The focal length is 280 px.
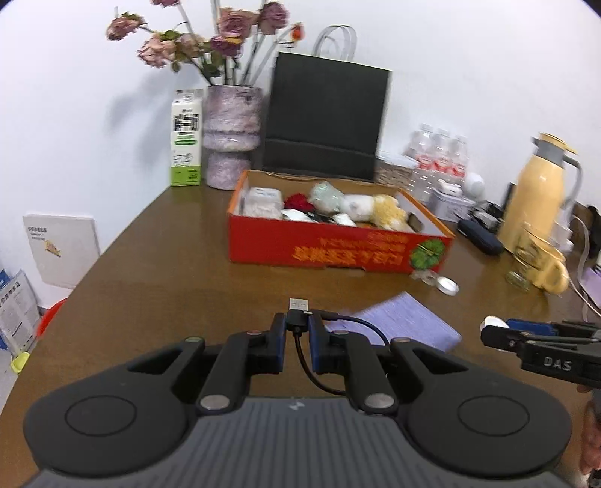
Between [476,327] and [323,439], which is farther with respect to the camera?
[476,327]

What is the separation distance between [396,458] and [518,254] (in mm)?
550

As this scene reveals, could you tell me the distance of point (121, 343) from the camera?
22.7cm

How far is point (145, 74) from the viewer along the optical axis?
0.553 meters

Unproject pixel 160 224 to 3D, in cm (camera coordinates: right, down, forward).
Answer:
(-24.2, -4.8, 44.8)

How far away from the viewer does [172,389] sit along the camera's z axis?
0.199 feet

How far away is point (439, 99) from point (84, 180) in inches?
42.96

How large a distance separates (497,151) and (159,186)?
1045mm

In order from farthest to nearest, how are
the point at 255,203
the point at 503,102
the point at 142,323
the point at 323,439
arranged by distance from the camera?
the point at 503,102, the point at 255,203, the point at 142,323, the point at 323,439

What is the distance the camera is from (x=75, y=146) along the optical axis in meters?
0.624

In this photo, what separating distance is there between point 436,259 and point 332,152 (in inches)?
13.12

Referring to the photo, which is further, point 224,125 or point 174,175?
point 174,175

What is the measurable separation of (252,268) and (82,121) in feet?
2.479

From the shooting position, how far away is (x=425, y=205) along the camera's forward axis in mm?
723

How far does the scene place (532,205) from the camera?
469 millimetres

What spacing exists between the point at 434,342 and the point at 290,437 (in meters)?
0.285

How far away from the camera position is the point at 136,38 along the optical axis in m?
0.491

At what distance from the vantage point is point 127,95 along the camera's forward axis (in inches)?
22.67

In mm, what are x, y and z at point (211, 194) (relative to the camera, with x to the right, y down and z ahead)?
(-192, -127, 592)

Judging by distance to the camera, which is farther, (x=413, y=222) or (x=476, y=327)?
(x=413, y=222)

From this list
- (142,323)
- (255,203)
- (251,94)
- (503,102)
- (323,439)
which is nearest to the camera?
(323,439)

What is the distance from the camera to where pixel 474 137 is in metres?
0.667

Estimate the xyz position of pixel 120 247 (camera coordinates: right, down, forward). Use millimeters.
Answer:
(-274, -7, 370)
